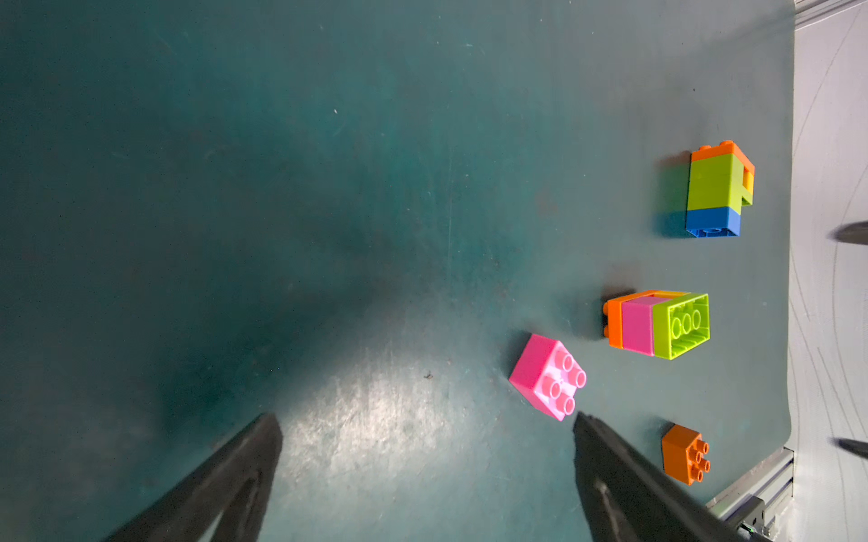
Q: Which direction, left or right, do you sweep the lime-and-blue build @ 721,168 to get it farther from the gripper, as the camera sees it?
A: Right
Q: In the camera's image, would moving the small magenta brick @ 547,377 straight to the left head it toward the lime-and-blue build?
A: No
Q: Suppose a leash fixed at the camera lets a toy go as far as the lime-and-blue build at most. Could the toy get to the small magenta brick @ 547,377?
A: Yes
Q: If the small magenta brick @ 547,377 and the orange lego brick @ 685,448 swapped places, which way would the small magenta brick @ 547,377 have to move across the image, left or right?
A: Right
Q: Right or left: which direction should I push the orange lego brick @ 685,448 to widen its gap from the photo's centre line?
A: Right
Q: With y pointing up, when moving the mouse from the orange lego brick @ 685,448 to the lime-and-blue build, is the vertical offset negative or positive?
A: Positive
